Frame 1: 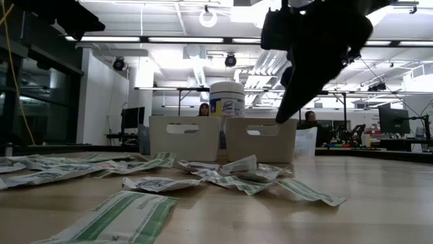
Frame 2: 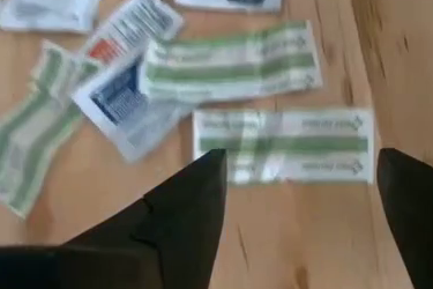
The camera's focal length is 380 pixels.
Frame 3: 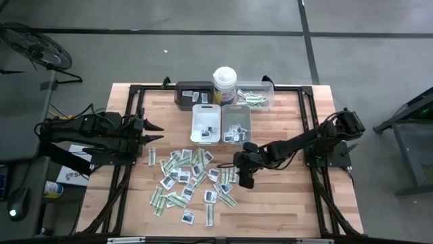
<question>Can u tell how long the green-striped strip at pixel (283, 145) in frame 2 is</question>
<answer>8cm</answer>
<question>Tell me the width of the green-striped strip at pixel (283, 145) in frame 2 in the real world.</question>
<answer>3cm</answer>
